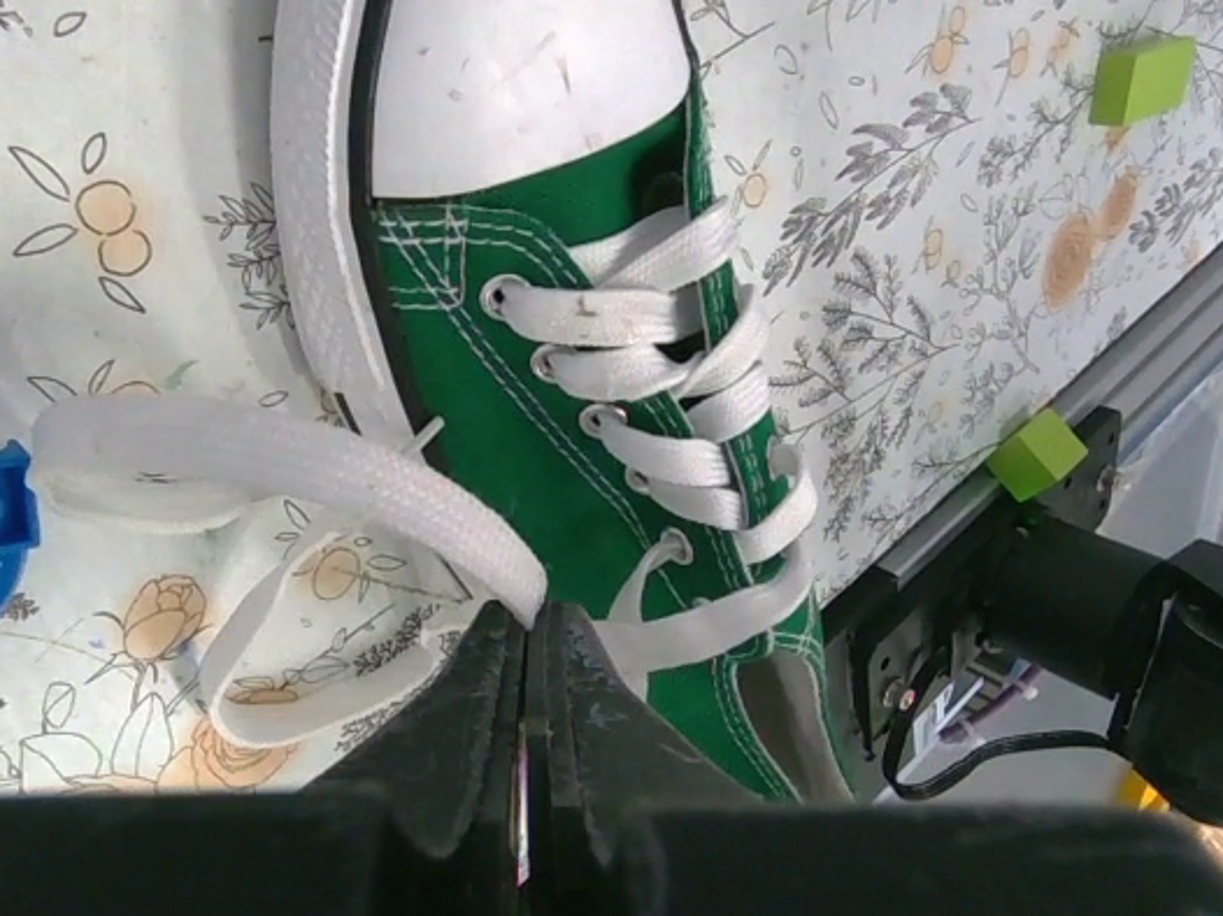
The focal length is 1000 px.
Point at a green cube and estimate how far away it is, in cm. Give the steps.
Pixel: (1140, 70)
Opposite edges: (1142, 43), (1142, 119)
Apparent size = 119 - 43 = 76 px
Real size ≈ 2.8 cm
Distance from the camera = focal length * real size / apparent size = 1000 * 2.8 / 76 = 36.8 cm
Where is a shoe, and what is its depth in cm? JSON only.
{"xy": [524, 312], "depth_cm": 17.8}
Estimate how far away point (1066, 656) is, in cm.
40.6
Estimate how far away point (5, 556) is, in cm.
16.4
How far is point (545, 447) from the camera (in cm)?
20.6
